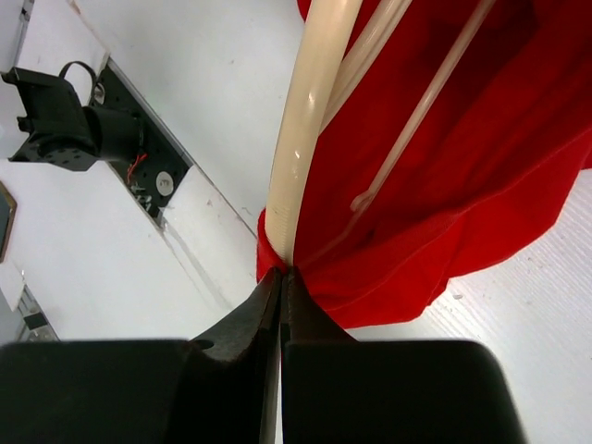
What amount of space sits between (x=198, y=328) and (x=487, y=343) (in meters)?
0.33

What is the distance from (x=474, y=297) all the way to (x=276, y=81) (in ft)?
0.86

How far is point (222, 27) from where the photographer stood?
37.5cm

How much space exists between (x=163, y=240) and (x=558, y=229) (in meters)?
0.42

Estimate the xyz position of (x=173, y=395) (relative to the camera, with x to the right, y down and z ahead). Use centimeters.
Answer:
(-1.1, 1.5, 3.1)

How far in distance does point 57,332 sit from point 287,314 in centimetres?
75.6

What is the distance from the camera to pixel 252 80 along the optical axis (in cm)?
36.6

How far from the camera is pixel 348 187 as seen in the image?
30.6 cm

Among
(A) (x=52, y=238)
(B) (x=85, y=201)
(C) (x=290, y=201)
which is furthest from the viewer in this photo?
(A) (x=52, y=238)

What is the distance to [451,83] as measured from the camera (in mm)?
265

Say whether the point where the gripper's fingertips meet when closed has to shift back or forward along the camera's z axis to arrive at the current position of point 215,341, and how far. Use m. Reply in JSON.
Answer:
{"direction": "back", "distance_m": 0.075}

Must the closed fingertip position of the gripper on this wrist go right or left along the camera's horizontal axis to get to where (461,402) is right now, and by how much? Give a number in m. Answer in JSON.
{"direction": "right", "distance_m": 0.019}

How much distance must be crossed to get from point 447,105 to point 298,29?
0.507ft

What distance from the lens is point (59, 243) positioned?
62.4 cm

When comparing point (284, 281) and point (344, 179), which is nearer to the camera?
point (284, 281)

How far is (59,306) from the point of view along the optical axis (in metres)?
0.66

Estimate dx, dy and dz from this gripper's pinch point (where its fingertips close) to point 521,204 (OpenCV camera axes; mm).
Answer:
(159, -33, 101)

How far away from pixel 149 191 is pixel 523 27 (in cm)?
42.2

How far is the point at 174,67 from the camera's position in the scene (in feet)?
1.38

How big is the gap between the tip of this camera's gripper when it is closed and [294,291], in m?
0.04

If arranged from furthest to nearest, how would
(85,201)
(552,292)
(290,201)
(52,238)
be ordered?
(52,238)
(85,201)
(552,292)
(290,201)

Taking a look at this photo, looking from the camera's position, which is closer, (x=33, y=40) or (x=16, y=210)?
(x=33, y=40)

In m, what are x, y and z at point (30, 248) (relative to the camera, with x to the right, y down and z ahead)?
(-0.509, 0.045, 0.687)

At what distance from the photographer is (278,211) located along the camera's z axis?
127mm

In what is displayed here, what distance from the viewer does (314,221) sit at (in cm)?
32.1

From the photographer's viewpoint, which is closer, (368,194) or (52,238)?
(368,194)

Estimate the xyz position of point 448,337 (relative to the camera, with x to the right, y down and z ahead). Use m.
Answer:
(0.125, 0.094, 0.303)
